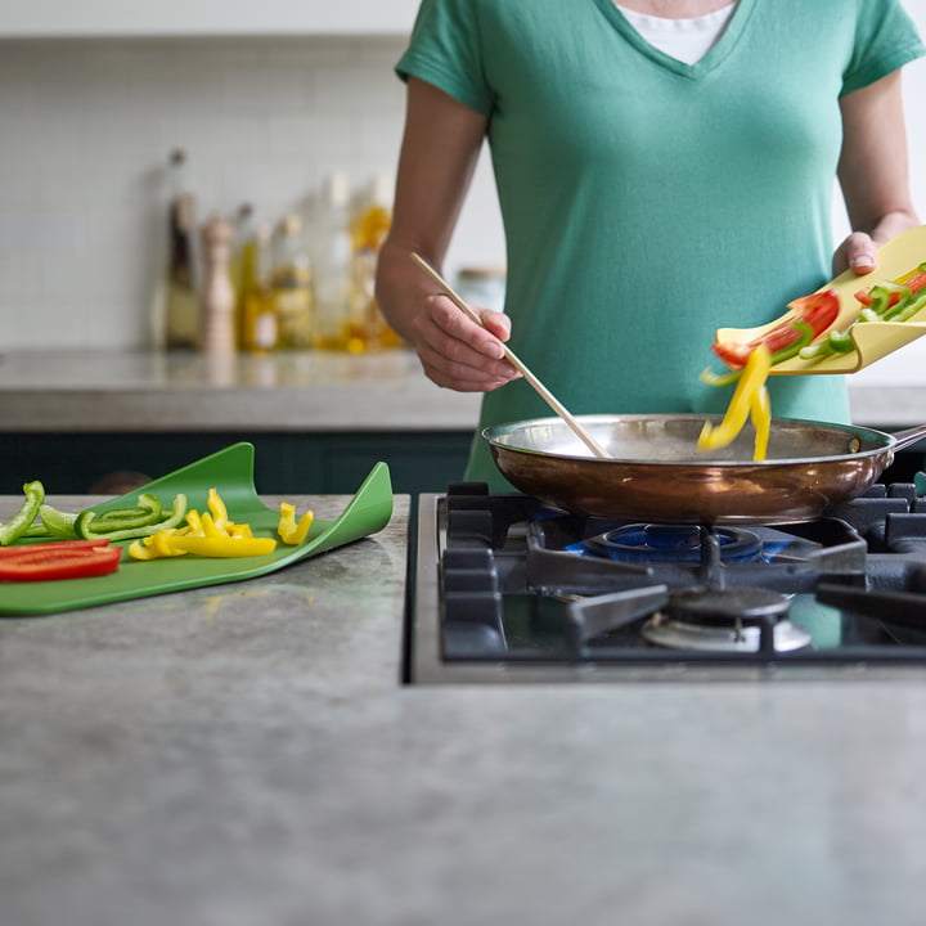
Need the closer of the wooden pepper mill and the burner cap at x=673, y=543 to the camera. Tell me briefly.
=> I'd say the burner cap.
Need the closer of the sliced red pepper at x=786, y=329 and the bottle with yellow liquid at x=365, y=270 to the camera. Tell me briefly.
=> I'd say the sliced red pepper.
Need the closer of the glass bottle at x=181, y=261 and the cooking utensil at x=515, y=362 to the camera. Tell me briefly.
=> I'd say the cooking utensil.
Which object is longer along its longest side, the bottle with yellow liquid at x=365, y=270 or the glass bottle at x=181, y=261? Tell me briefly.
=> That's the glass bottle.
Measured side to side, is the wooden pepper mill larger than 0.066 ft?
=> yes
